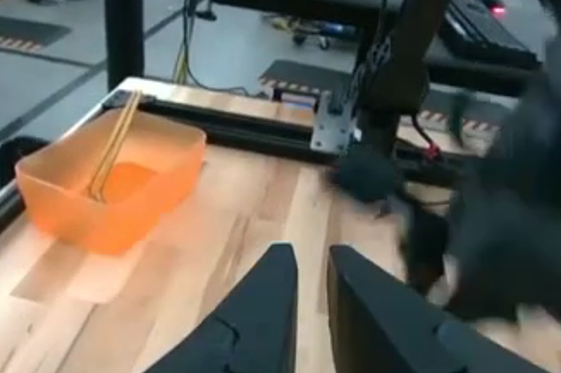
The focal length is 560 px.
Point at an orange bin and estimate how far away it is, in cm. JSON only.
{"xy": [112, 222], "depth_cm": 51.6}
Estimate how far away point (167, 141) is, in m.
0.667
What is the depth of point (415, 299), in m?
0.081
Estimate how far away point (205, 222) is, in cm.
60.5
